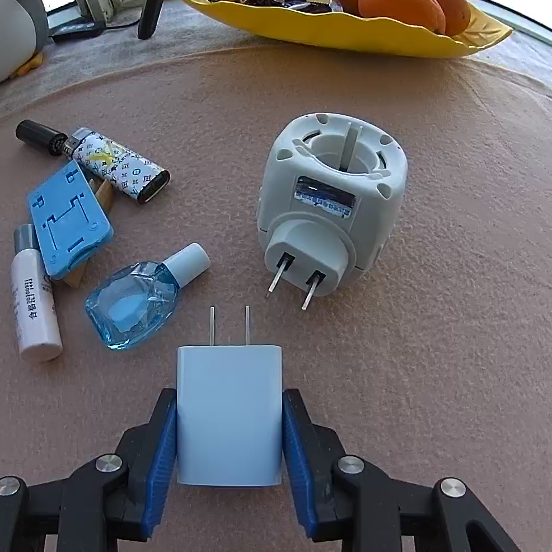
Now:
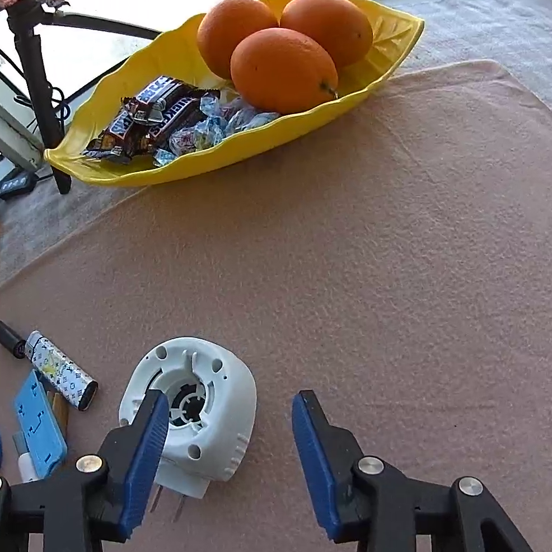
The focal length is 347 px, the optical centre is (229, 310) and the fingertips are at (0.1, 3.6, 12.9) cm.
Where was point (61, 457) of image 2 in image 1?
[101, 246]
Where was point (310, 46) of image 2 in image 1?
out of view
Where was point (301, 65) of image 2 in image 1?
[425, 8]
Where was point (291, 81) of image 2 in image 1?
[416, 15]
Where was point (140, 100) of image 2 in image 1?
out of view
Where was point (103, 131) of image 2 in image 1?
out of view
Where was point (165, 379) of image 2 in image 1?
[321, 143]
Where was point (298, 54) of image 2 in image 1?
[423, 0]
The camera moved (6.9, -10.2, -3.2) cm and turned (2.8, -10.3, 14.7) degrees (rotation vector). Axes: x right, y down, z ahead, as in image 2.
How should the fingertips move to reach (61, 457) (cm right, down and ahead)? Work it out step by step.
Same point in image 1: (101, 246)
Lens distortion: too large to triangulate
Depth by eye ≈ 18.1 cm
Right of the camera ≈ -10.3 cm
Down from the camera ≈ 9.0 cm
From the fingertips = (right, down, depth) - fingertips = (-10.3, 9.0, 18.1) - (0.1, 3.6, 12.9) = (-10.4, 5.4, 5.2) cm
Between the fingers? no
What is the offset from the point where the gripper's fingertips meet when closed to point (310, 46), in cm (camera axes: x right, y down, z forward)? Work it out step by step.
Same point in image 1: out of view, so can't triangulate
Depth by eye ≈ 16.8 cm
Right of the camera ≈ 5.1 cm
Down from the camera ≈ -16.7 cm
From the fingertips = (right, down, depth) - fingertips = (5.1, -16.7, 16.8) - (0.1, 3.6, 12.9) = (5.0, -20.3, 3.9) cm
Between the fingers? no
